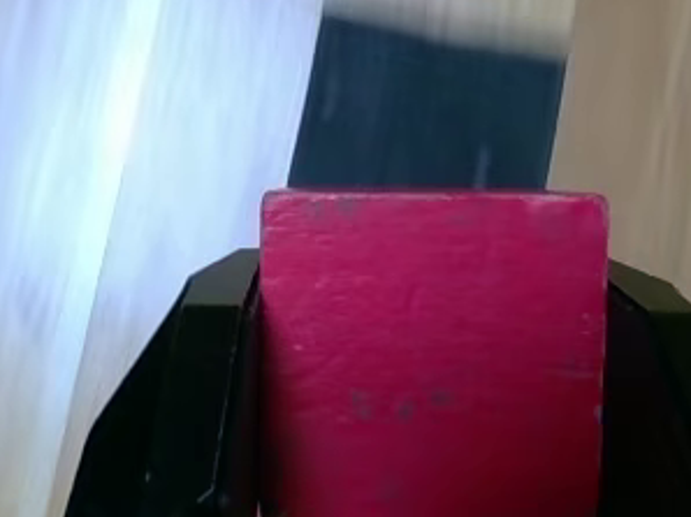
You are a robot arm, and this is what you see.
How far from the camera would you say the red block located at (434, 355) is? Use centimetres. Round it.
11 centimetres
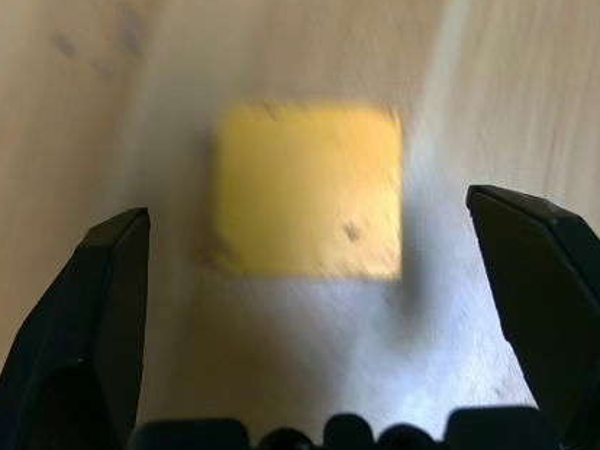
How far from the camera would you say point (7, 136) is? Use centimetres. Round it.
15 centimetres
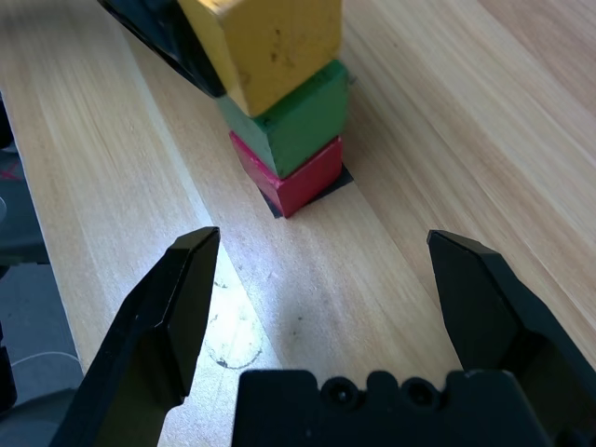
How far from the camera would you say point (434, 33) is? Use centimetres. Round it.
23 centimetres
